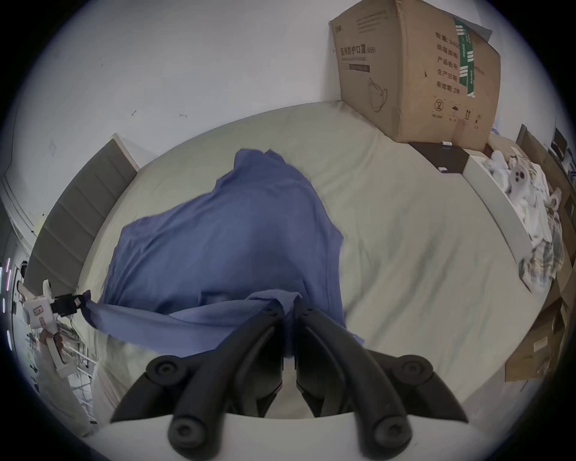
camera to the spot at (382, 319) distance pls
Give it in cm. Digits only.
17.6
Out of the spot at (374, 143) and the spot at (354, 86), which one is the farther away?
spot at (354, 86)
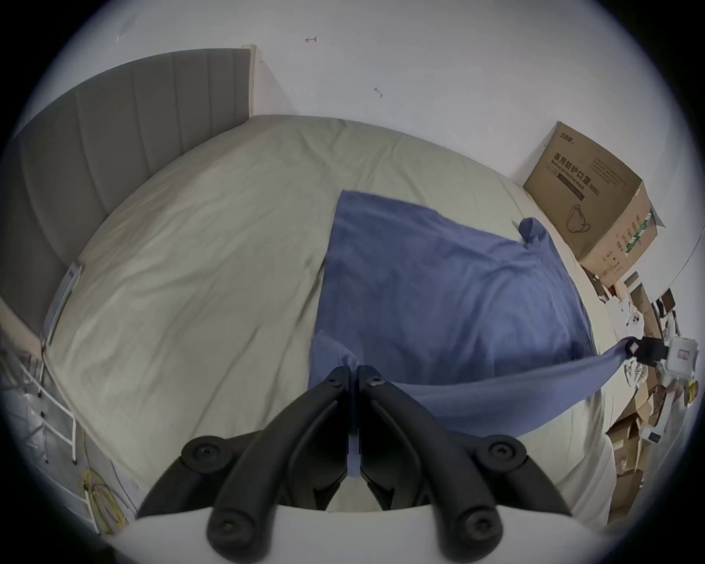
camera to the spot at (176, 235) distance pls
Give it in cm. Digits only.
23.3
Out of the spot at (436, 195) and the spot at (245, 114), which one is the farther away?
spot at (245, 114)
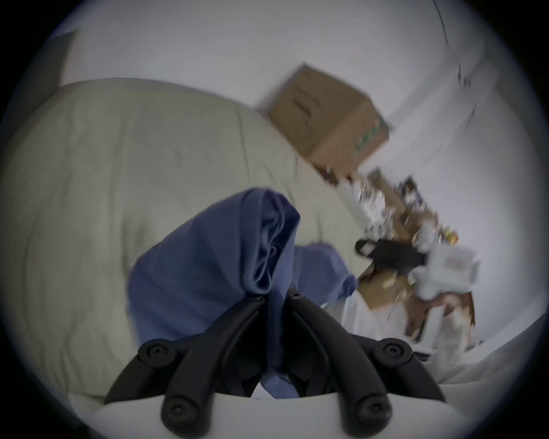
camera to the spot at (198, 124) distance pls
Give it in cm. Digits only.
45.1
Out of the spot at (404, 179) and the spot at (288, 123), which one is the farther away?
spot at (404, 179)
